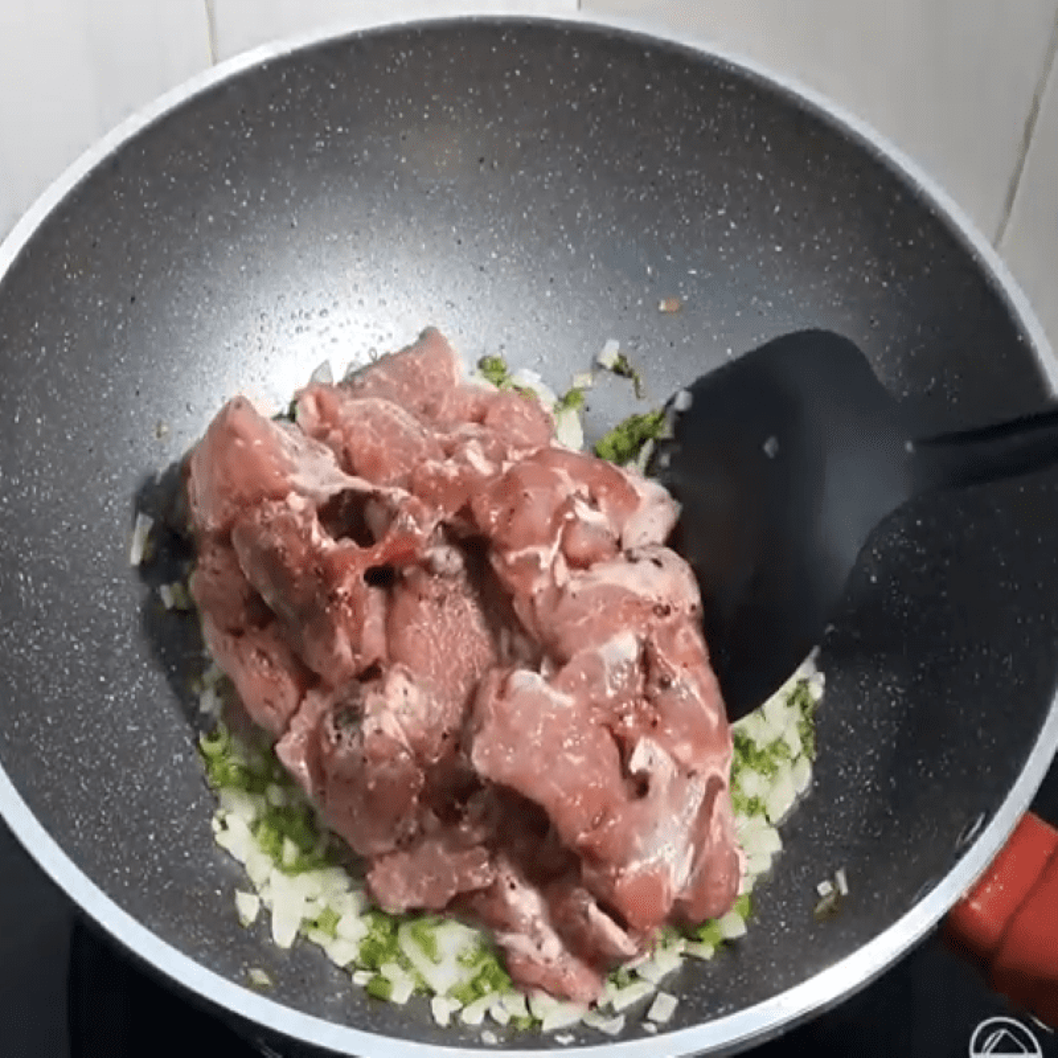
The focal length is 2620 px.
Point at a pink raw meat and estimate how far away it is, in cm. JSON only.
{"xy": [472, 661], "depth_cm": 69.5}
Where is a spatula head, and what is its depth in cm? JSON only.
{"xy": [780, 497], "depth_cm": 69.4}
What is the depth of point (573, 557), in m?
0.69
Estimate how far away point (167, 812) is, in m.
0.71
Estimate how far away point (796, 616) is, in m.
0.69
